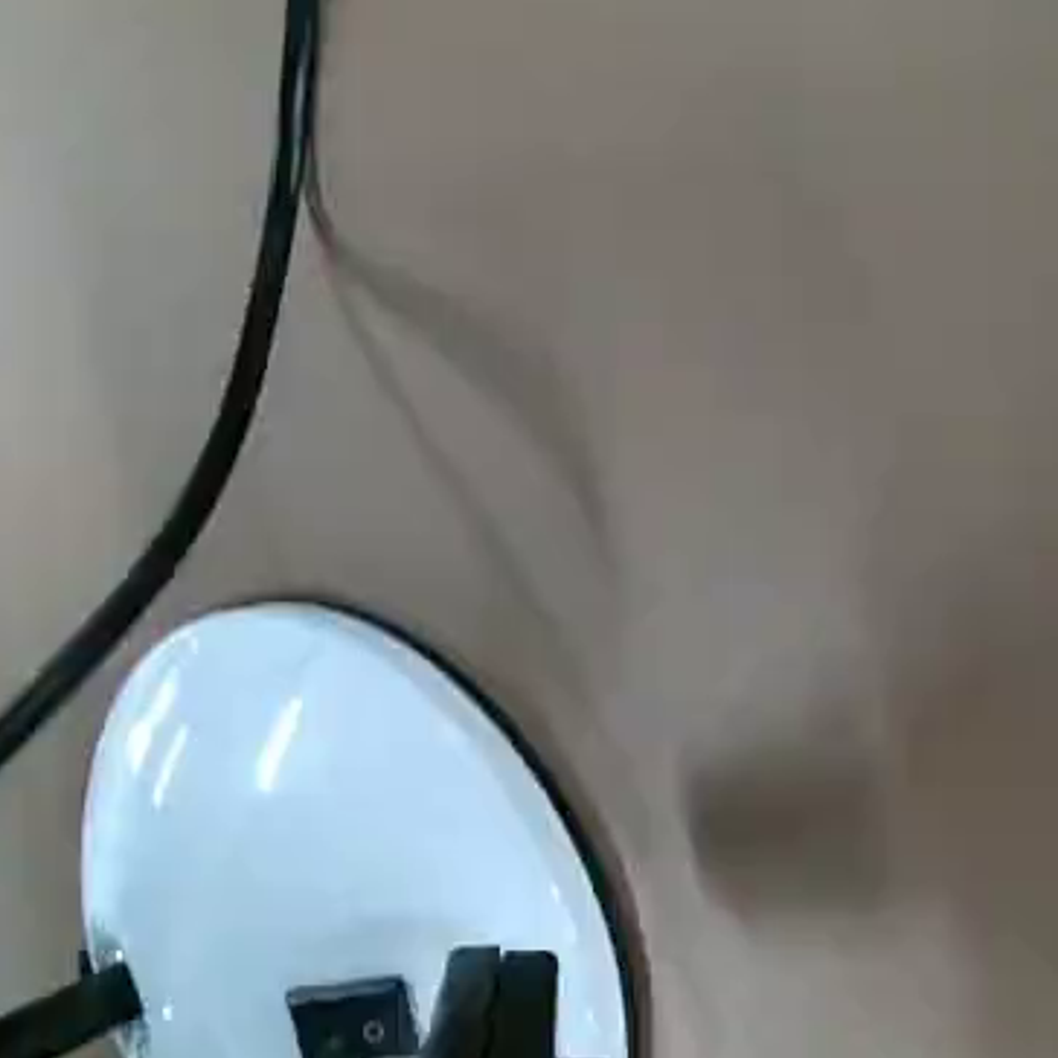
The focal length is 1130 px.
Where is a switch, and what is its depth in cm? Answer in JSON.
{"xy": [356, 1018], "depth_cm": 18.6}
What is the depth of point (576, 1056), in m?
0.186
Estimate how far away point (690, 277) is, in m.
0.159
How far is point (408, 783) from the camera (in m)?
0.194
